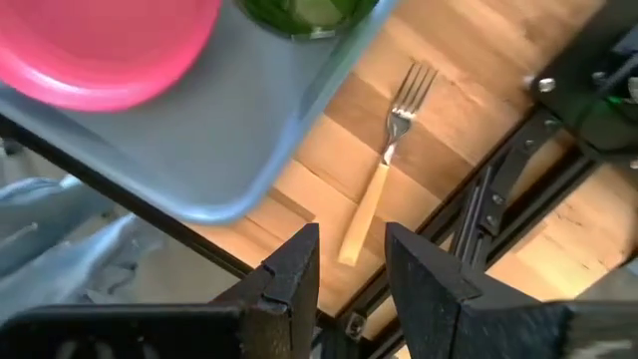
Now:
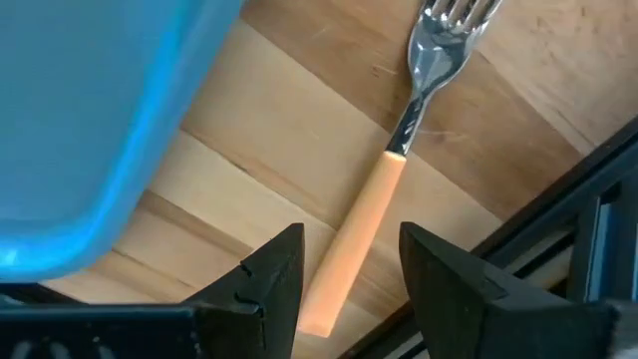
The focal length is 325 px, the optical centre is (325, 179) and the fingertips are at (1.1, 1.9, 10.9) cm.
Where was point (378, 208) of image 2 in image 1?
[377, 191]
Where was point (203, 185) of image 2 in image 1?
[297, 183]
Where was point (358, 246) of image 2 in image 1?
[368, 214]
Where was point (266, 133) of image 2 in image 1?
[327, 157]
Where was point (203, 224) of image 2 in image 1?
[294, 204]
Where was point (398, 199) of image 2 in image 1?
[387, 189]
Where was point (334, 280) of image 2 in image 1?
[356, 231]
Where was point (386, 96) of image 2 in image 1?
[380, 140]
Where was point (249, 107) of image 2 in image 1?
[321, 145]
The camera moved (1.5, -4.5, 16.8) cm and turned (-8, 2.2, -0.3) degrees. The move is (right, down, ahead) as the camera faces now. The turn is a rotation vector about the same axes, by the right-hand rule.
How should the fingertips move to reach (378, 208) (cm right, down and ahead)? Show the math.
In image 1: (377, 191)
Lens distortion: small
Without the rotation = (377, 191) rotated by (8, -2.2, 0.3) degrees = (365, 146)
Parallax in y = 146 - 208 = -62 px
Pixels from centre = 146 - 179 = -33 px
Depth = (focal length · move down - pixels from centre · move ahead) / parallax = (325 · (-4.5) - (-33) · 16.8) / (-62) = (-1462.5 - (-554.4)) / (-62) = -908.1 / (-62) = 14.6 cm
Right of the camera = (x - centre x) · depth / focal length = (378 - 325) · 14.6 / 325 = 2.4 cm
Down from the camera = (y - centre y) · depth / focal length = (208 - 179) · 14.6 / 325 = 1.3 cm
From the fingertips = (right, down, depth) - fingertips = (2.4, 1.3, 14.6) - (1.1, 1.9, 10.9) = (1.3, -0.6, 3.7) cm
Would closing now pinch that exact spot? no
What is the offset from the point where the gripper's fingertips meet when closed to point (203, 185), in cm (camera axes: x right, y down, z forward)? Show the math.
In image 1: (297, 183)
Lens distortion: small
Without the rotation = (297, 183) rotated by (8, -2.2, 0.3) degrees = (284, 137)
Parallax in x = 284 - 203 = 81 px
Pixels from centre = 284 - 325 = -41 px
Depth = (focal length · move right - pixels from centre · move ahead) / parallax = (325 · 1.5 - (-41) · 16.8) / 81 = (487.5 - (-688.8)) / 81 = 1176.3 / 81 = 14.5 cm
Right of the camera = (x - centre x) · depth / focal length = (203 - 325) · 14.5 / 325 = -5.4 cm
Down from the camera = (y - centre y) · depth / focal length = (185 - 179) · 14.5 / 325 = 0.3 cm
From the fingertips = (right, down, depth) - fingertips = (-5.4, 0.3, 14.5) - (1.1, 1.9, 10.9) = (-6.5, -1.6, 3.6) cm
Would closing now pinch that exact spot? no
